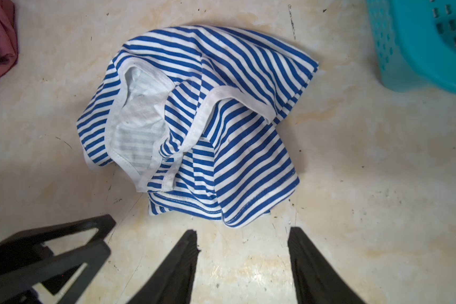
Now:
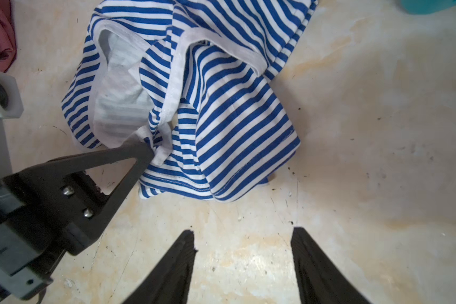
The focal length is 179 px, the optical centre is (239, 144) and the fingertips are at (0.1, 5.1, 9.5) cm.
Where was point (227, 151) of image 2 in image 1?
[240, 187]
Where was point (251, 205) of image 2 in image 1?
[255, 230]
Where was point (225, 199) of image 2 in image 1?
[235, 226]
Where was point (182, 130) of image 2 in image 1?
[197, 159]
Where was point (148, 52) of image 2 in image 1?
[174, 92]
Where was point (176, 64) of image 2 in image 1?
[202, 111]
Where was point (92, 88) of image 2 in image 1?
[110, 112]
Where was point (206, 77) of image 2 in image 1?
[228, 124]
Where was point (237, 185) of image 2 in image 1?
[246, 214]
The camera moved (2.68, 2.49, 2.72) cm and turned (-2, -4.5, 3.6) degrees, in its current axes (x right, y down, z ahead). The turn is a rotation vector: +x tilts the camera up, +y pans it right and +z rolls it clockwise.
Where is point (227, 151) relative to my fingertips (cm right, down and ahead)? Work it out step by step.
Same point in image 1: (240, 187)
Lens distortion: small
Without the rotation = (240, 187) rotated by (2, 4.5, -3.6) degrees = (257, 180)
Parallax in x = 257 - 227 = 30 px
Pixels from centre = 257 - 239 = 18 px
Depth = (focal length * move right - pixels from centre * move ahead) / parallax = (179 * 2.68 - 18 * 2.72) / 30 = (479.72 - 48.96) / 30 = 430.76 / 30 = 14.4 cm
Right of the camera = (x - centre x) * depth / focal length = (227 - 239) * 14.4 / 179 = -1.0 cm
Down from the camera = (y - centre y) * depth / focal length = (151 - 144) * 14.4 / 179 = 0.6 cm
From the fingertips = (right, down, depth) - fingertips = (-1.0, 0.6, 14.4) - (0.1, 5.1, 9.5) = (-1.1, -4.5, 4.9) cm
Between the fingers? no
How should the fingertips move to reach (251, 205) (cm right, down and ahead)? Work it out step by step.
Same point in image 1: (255, 230)
Lens distortion: small
Without the rotation = (255, 230) rotated by (2, 4.5, -3.6) degrees = (274, 222)
Parallax in x = 274 - 251 = 23 px
Pixels from centre = 274 - 239 = 35 px
Depth = (focal length * move right - pixels from centre * move ahead) / parallax = (179 * 2.68 - 35 * 2.72) / 23 = (479.72 - 95.2) / 23 = 384.52 / 23 = 16.7 cm
Right of the camera: about 1.1 cm
Down from the camera: about 5.4 cm
From the fingertips = (right, down, depth) - fingertips = (1.1, 5.4, 16.7) - (0.1, 5.1, 9.5) = (1.0, 0.3, 7.2) cm
Between the fingers? no
